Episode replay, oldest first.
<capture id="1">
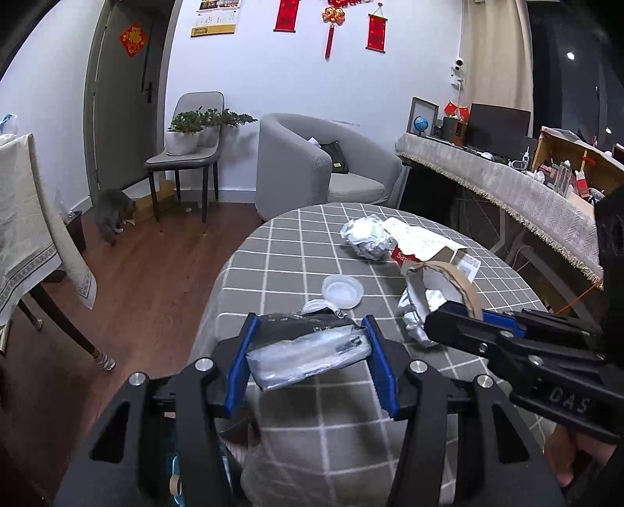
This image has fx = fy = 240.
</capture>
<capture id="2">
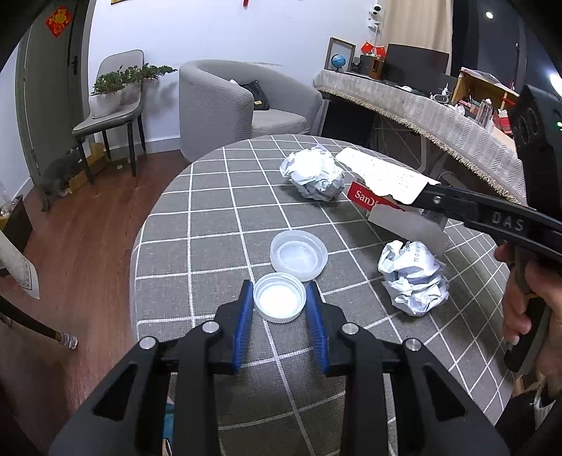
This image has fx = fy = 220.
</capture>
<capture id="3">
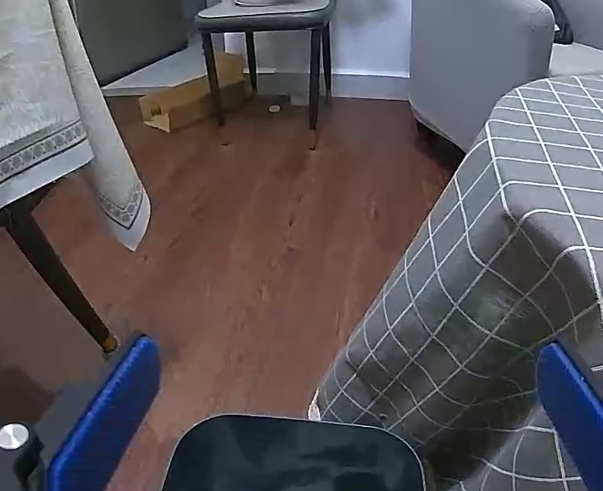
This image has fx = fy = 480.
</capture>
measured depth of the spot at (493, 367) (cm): 31.6
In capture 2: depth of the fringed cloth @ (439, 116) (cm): 61.9
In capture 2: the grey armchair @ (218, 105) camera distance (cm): 71.5
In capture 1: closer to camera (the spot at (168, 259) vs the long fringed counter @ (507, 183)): long fringed counter @ (507, 183)
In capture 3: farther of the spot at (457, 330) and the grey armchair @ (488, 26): grey armchair @ (488, 26)
